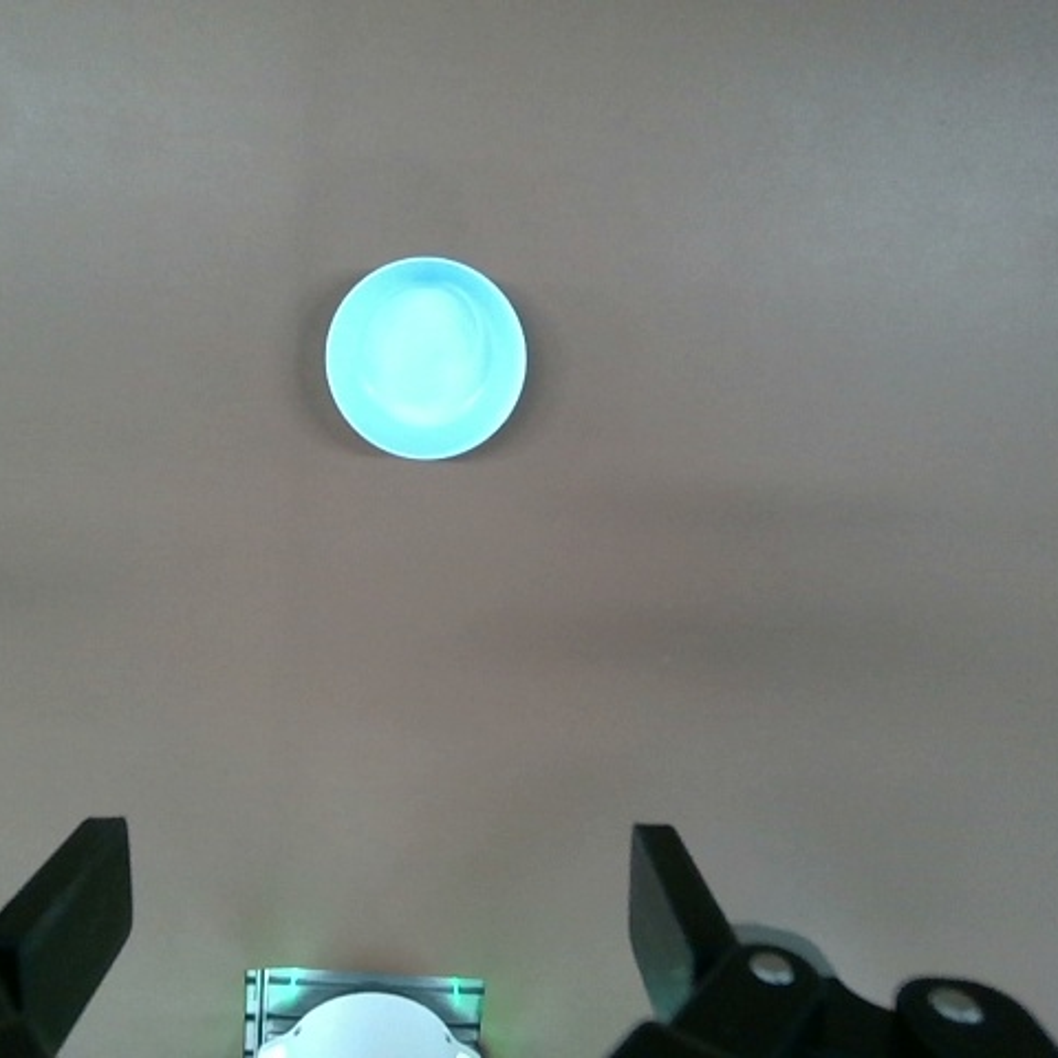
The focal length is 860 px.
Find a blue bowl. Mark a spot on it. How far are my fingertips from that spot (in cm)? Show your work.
Where the fingertips would meet: pixel (388, 843), depth ≈ 16.4 cm
Blue bowl: pixel (424, 360), depth ≈ 55.3 cm
Forward = object depth - fingertip depth = 55.3 - 16.4 = 38.9 cm
Right of the fingertips ≈ -0.2 cm
Down from the fingertips ≈ -17.1 cm
Total distance = √(forward² + right² + down²) = √(38.9² + (-0.2)² + (-17.1)²) = 42.5 cm
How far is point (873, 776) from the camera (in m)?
0.659
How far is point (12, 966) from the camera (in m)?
0.113
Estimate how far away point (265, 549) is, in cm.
58.7
